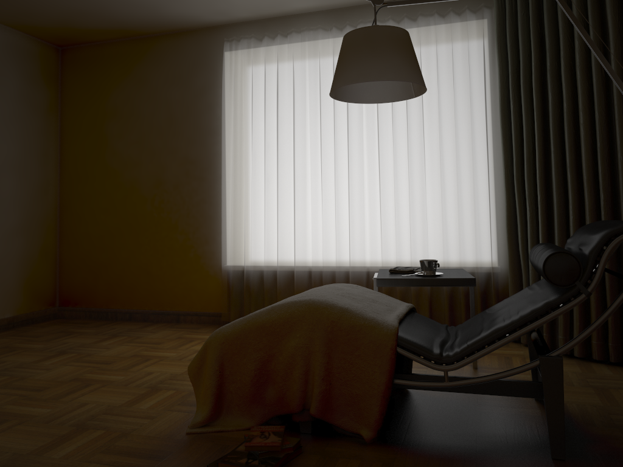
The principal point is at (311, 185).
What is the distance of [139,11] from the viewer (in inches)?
165

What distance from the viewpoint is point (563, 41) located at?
3.17 metres

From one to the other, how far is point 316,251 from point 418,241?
2.52 feet

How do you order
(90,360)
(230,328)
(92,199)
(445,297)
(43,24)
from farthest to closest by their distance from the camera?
(92,199) > (43,24) > (445,297) > (90,360) > (230,328)

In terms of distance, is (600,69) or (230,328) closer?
(230,328)

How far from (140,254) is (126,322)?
58 centimetres

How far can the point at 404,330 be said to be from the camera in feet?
7.00

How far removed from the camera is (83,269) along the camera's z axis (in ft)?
15.6

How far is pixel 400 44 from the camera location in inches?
93.2

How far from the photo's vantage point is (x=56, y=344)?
3742 millimetres

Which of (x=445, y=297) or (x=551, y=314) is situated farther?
(x=445, y=297)

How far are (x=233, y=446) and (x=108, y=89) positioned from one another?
12.1ft

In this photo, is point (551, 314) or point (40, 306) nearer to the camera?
point (551, 314)

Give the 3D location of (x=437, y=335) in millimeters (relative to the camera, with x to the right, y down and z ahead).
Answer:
(522, 627, 2233)

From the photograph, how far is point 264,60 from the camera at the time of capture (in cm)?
427

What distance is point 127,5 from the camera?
4.05 metres

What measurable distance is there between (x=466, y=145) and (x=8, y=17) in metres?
3.66

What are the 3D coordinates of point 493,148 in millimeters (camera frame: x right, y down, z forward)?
(1252, -251, 3691)

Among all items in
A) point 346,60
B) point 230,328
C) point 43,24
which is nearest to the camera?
point 230,328

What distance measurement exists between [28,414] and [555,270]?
227cm

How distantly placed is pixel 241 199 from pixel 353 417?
2487 millimetres

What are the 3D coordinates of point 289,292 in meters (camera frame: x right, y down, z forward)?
(-0.17, 0.82, 4.10)

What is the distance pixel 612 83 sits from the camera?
301cm
